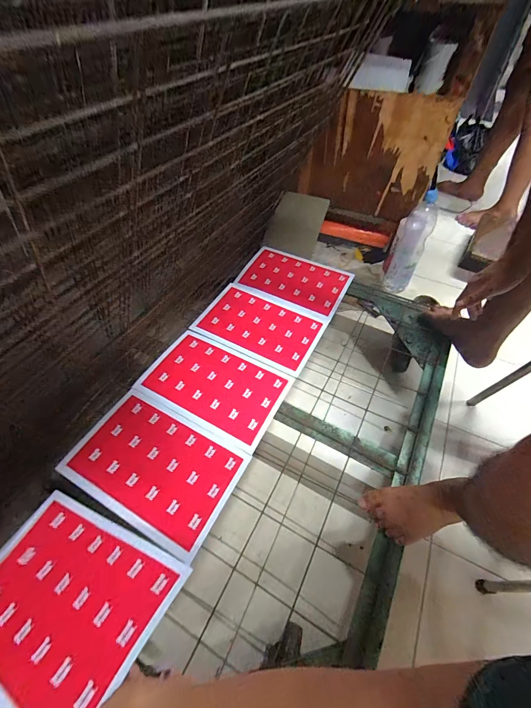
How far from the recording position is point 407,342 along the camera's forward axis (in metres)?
0.823

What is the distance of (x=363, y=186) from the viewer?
3.808 ft

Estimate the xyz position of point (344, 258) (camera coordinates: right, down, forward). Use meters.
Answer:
(0.331, -0.399, 1.265)

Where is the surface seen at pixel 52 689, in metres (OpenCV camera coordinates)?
(-0.249, 0.392, 0.354)

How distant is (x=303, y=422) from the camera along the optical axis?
0.672 metres

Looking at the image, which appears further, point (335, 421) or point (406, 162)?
point (406, 162)

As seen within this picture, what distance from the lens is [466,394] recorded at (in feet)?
2.832

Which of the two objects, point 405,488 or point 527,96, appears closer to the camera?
point 405,488

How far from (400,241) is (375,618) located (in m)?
1.050

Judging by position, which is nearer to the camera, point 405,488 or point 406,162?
point 405,488

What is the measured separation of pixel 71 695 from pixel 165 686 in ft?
0.484

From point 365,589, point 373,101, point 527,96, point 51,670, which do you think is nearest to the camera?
point 51,670

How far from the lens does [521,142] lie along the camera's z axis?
140.7cm

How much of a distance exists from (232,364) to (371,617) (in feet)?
1.781

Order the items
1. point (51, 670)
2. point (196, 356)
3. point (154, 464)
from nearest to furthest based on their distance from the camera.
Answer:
point (51, 670) → point (154, 464) → point (196, 356)

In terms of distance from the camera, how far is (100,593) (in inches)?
17.04

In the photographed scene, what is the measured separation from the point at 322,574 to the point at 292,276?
2.567 feet

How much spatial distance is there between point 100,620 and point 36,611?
11.5 centimetres

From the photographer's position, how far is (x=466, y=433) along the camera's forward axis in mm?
800

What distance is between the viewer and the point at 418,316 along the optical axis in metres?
0.882

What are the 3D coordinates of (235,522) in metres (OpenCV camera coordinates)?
(-0.066, 0.374, 0.672)

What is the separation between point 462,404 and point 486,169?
1427 millimetres

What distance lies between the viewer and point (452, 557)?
62.8 cm
